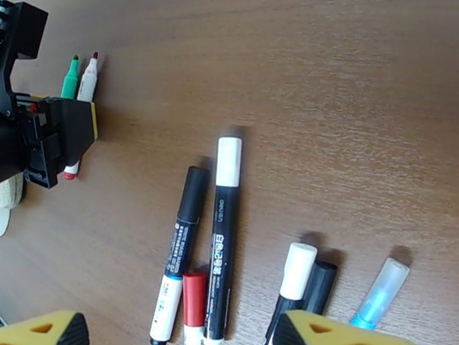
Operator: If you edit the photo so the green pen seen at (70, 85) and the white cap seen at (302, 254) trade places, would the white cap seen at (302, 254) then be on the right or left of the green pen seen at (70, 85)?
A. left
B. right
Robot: A
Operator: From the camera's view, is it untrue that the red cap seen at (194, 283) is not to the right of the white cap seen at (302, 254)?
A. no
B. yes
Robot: A
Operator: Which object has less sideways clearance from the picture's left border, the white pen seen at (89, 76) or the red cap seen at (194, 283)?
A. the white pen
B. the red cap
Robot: A
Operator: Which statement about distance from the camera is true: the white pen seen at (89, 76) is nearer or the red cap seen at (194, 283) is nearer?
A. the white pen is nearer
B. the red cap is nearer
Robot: B
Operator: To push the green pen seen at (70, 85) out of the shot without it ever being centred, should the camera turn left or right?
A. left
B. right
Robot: B
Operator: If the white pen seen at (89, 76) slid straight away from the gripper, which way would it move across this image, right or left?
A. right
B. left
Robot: B
